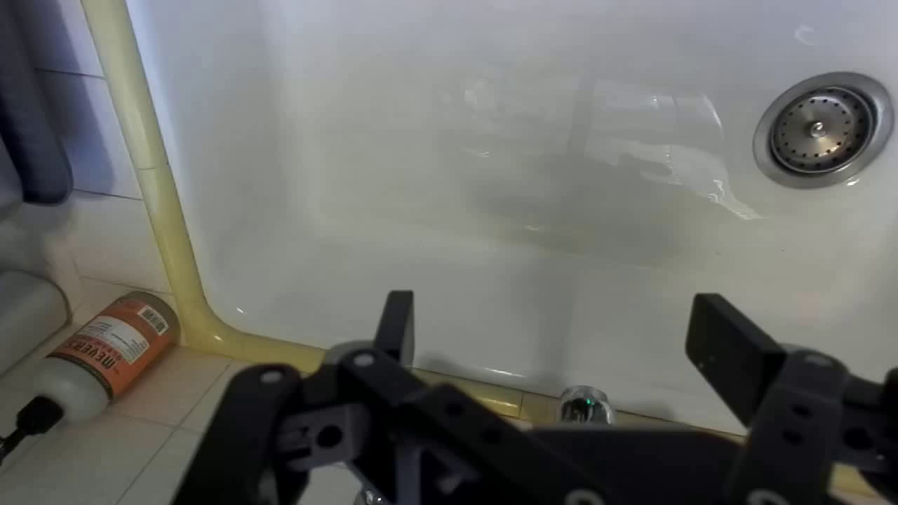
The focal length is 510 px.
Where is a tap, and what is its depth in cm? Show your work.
Position in the image: (586, 405)
Edges: (560, 405), (609, 405)
Size in pixels = 609 - 560 = 49 px
Actual size ≈ 2.1 cm
Distance = focal length × actual size / size in pixels = 510 × 2.1 / 49 = 21.9 cm
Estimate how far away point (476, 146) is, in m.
0.561
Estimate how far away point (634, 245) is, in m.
0.577
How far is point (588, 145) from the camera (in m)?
0.533
